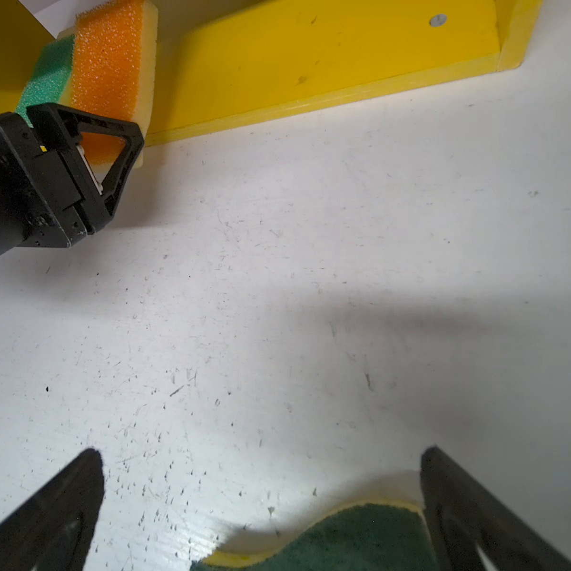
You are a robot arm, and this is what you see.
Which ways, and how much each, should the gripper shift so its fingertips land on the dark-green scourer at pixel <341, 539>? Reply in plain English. 3.4 centimetres right, 6.2 centimetres down and 1.2 centimetres forward in the gripper frame.
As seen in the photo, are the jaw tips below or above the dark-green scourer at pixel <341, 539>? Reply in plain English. The jaw tips appear above the dark-green scourer at pixel <341, 539> in the photo.
